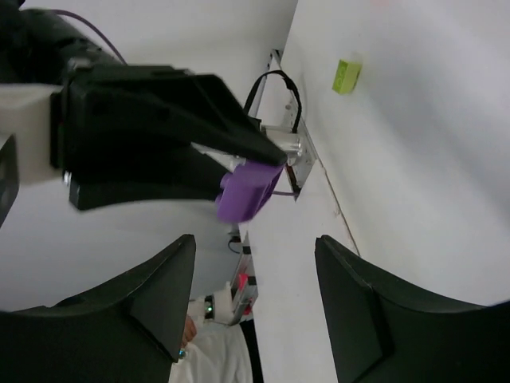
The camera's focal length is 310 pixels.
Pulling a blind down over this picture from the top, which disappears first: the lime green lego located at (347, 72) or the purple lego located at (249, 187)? the lime green lego
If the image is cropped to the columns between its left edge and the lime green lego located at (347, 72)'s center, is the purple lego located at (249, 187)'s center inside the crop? yes
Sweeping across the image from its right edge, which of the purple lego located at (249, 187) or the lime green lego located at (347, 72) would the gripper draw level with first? the lime green lego
